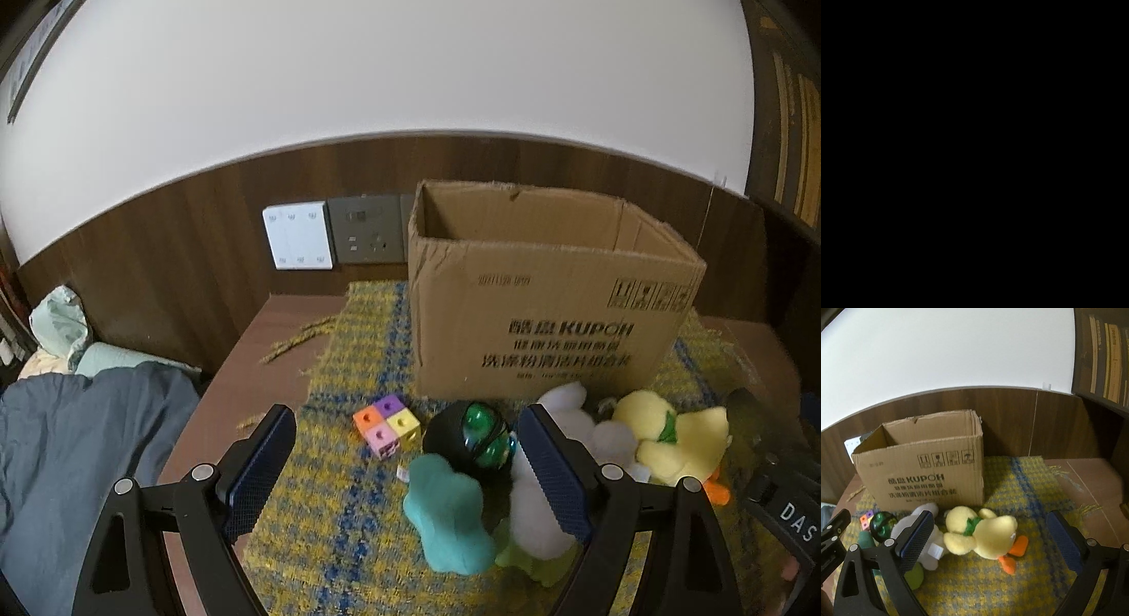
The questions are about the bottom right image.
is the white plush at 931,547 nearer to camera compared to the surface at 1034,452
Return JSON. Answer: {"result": true}
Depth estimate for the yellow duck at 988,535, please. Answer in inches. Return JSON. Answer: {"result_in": 6.8}
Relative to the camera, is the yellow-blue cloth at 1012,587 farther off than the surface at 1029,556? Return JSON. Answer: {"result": false}
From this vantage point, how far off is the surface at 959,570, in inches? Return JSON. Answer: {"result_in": 7.0}
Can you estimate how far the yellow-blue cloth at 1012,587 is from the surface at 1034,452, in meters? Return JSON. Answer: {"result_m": 0.357}
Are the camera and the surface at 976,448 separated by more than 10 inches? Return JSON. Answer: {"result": false}
